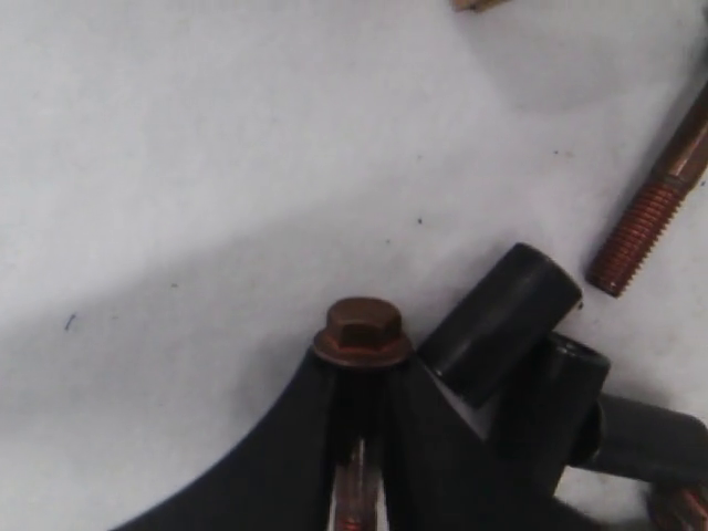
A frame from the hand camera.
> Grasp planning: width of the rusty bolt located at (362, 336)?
17 millimetres
